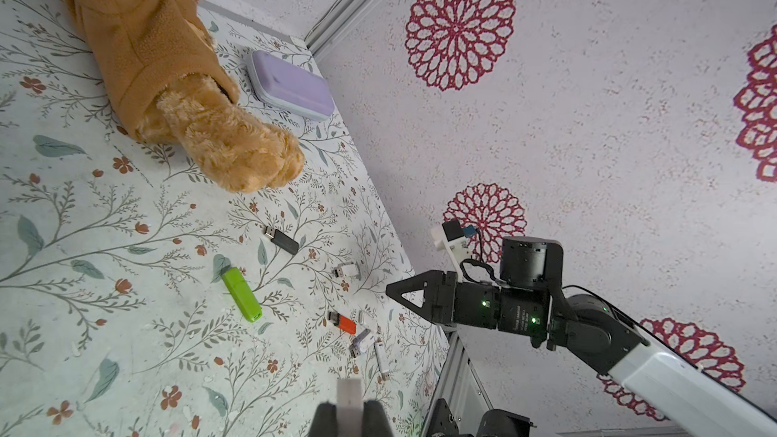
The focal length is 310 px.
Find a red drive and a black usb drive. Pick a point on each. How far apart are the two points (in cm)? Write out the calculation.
Red drive: pixel (346, 324), depth ≈ 45.9 cm
Black usb drive: pixel (281, 239), depth ≈ 42.1 cm
Gap in the image plane ≈ 14.5 cm
Depth gap = 45.9 - 42.1 = 3.8 cm
Distance = √(gap in the image plane² + depth gap²) = √(14.5² + 3.8²) = 15.0 cm
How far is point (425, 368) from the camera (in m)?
0.612
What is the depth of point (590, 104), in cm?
57.7
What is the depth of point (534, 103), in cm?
61.3
